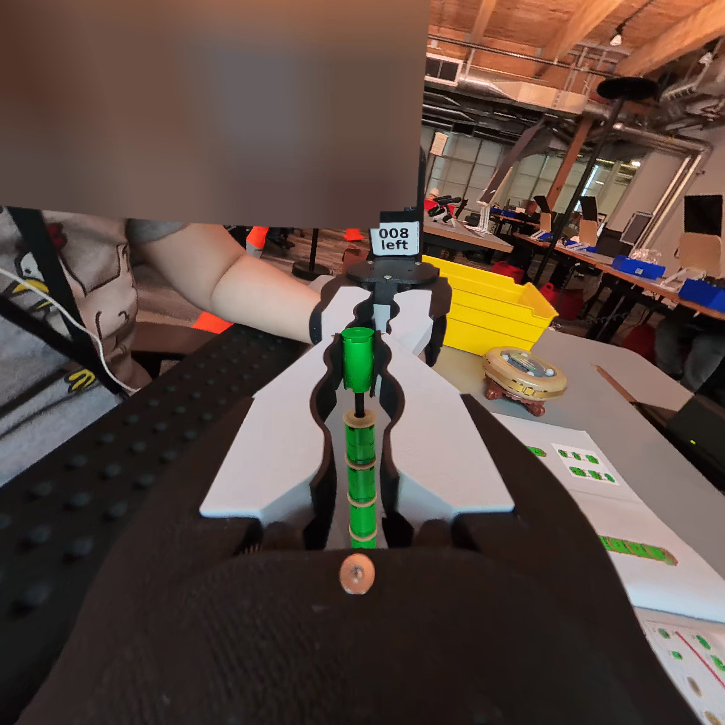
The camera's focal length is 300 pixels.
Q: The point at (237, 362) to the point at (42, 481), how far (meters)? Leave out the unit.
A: 0.171
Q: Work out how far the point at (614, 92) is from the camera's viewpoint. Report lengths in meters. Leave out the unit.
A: 2.387
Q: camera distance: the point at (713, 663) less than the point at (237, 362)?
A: Yes.
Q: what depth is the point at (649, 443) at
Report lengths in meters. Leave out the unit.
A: 0.389
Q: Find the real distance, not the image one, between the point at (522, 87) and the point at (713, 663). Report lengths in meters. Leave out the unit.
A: 7.108
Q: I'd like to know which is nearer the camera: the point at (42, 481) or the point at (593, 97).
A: point at (42, 481)
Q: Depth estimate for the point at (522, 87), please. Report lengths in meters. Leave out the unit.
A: 4.965
